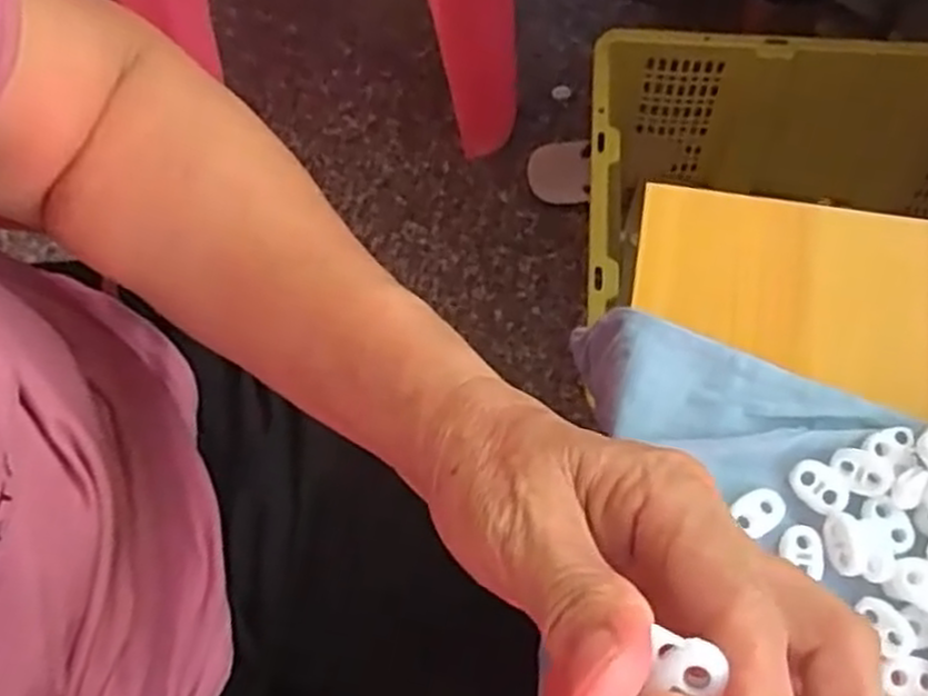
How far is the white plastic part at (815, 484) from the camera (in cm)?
30.7
